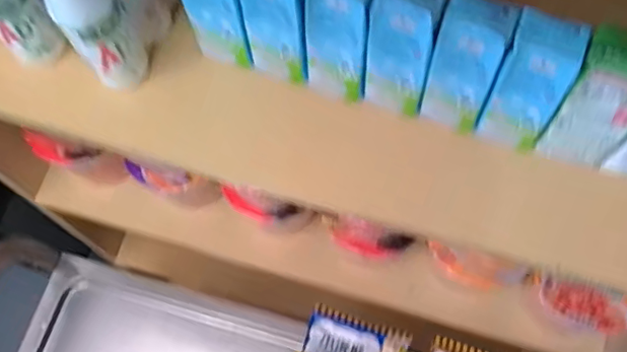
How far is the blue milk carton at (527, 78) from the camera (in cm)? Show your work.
Edge pixels: (559, 19), (509, 146)
Real size ≈ 10.8 cm
Size in the image = √((559 - 509)² + (146 - 19)²) = 136 px
Focal length ≈ 570 px
Distance = focal length × real size / size in the image = 570 × 10.8 / 136 = 45.3 cm
